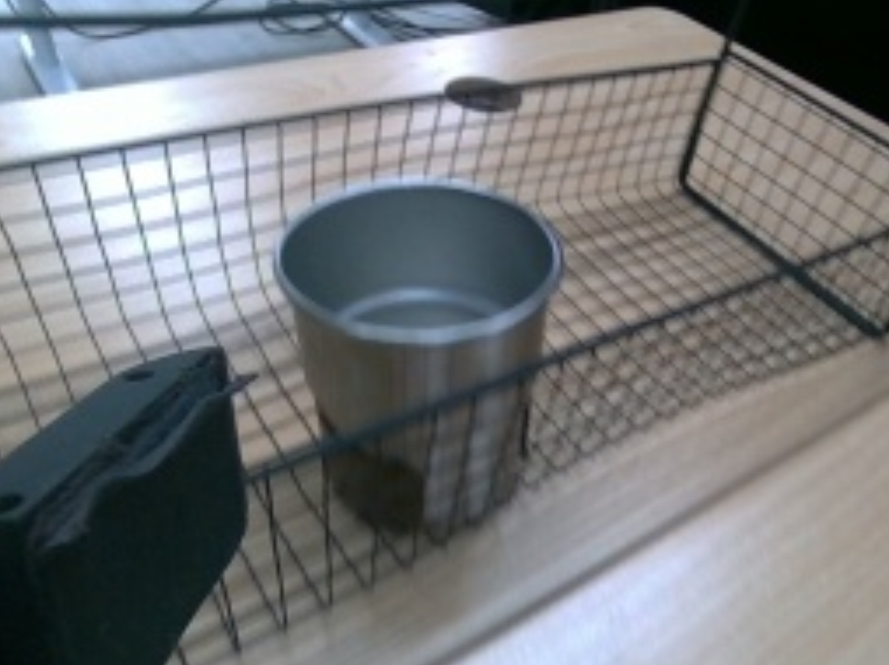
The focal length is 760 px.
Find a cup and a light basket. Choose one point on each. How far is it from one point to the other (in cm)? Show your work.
Cup: pixel (418, 344), depth ~ 18.0 cm
Light basket: pixel (834, 187), depth ~ 45.1 cm
Difference in the image plane ~ 23.7 cm
Depth difference = 45.1 - 18.0 = 27.1 cm
Straight-line distance = sqrt(difference in the image plane**2 + depth difference**2) = sqrt(23.7**2 + 27.1**2) = 36.0 cm
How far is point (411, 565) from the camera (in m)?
0.238
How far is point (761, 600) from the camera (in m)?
0.248
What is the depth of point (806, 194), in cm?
44.2
